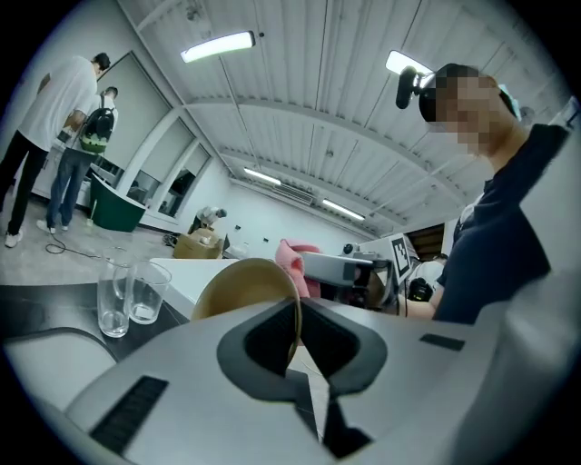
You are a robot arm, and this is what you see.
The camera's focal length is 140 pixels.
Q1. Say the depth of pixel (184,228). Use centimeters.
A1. 352.7 cm or so.

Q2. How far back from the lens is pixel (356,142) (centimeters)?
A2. That's 184.9 cm.

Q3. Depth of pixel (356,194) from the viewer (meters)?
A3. It's about 3.234 m away.

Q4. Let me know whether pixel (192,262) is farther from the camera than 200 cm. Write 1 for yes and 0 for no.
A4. 0

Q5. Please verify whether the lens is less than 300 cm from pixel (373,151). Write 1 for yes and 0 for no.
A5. 1

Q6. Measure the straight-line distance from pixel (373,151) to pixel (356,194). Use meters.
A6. It's about 1.474 m.

